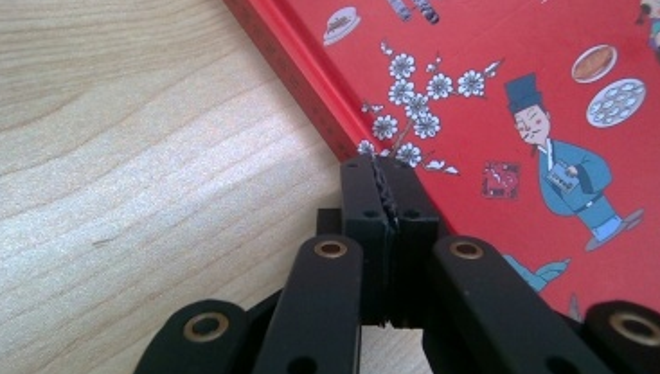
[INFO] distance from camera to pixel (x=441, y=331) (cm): 7
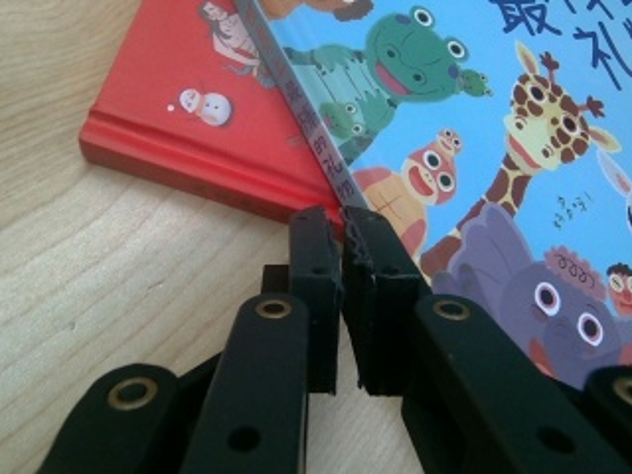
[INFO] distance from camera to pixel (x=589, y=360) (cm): 12
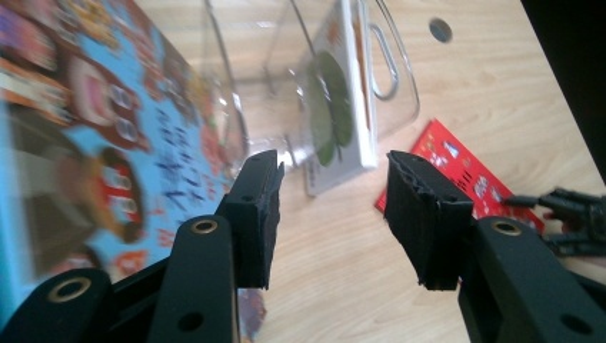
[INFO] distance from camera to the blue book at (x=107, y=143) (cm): 15
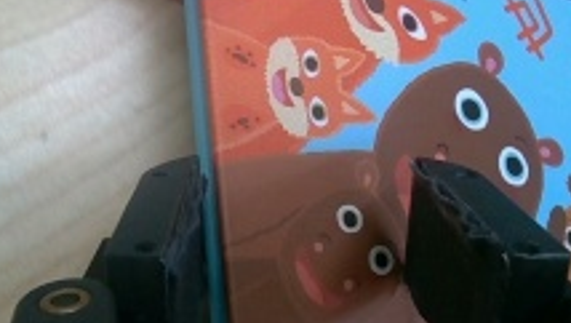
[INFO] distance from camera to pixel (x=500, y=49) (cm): 14
